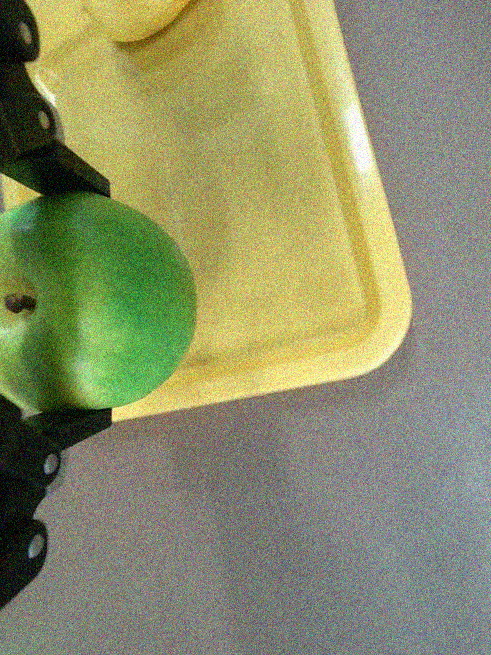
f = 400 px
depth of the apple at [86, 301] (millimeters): 115
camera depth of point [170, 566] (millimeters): 274
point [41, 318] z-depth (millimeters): 116
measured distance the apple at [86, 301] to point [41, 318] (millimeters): 15
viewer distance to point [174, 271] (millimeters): 138
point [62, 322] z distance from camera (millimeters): 115
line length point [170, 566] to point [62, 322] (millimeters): 230
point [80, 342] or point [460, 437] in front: point [80, 342]
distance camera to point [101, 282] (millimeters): 117
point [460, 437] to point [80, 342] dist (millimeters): 193
